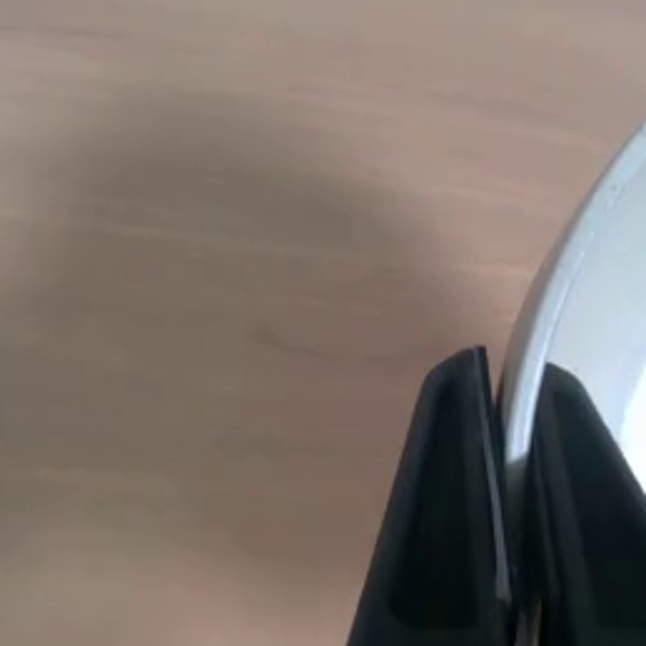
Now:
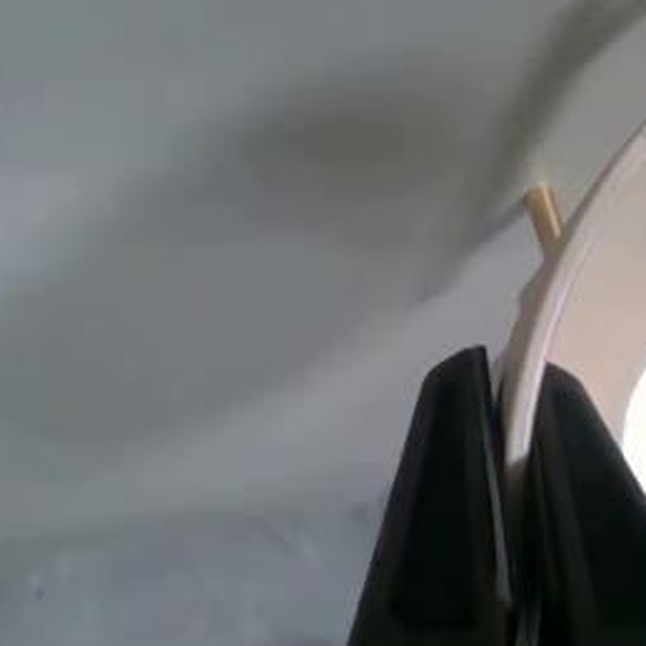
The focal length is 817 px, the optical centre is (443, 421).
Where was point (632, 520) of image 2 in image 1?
on the gripper
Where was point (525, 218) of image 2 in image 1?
out of view
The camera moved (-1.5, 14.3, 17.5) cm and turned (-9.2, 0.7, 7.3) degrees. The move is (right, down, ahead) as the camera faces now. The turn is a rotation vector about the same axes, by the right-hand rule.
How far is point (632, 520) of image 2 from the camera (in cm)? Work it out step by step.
Same point in image 1: it moves with the camera, so can't triangulate
Depth ≈ 8.8 cm
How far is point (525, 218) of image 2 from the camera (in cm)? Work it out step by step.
Same point in image 1: out of view, so can't triangulate
Depth ≈ 27.7 cm
